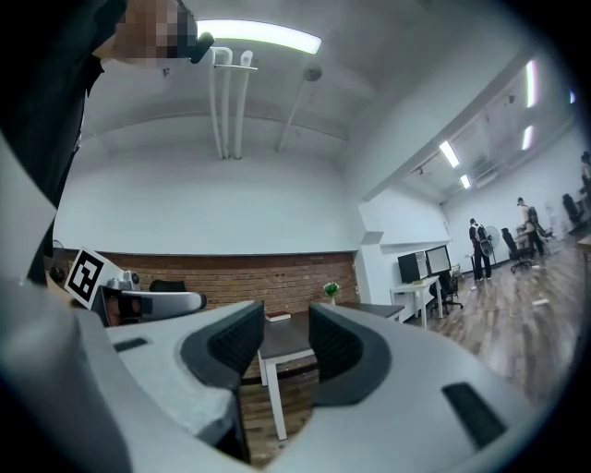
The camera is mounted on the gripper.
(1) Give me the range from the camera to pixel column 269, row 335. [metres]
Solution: 0.8 metres.
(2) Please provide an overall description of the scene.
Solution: The photo presents a wide, fisheye view of a bright indoor workspace with pale upper walls, a strip of brick and a wood-look floor. A pair of gripper jaws with dark pads occupies the foreground, with a table holding a small green plant beyond them. Desks, chairs and standing figures can be seen in the area to the right.
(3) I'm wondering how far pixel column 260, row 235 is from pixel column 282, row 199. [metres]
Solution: 0.6 metres.
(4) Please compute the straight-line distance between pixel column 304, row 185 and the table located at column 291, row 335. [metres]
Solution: 1.8 metres.
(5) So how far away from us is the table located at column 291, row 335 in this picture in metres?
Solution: 0.8 metres.
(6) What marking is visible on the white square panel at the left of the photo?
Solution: It bears a black and white square marker resembling a fiducial code.
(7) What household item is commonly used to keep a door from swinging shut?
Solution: A doorstop.
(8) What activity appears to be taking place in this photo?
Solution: Someone appears to be handling or setting up gripper devices in a workspace, although no object is being grasped.
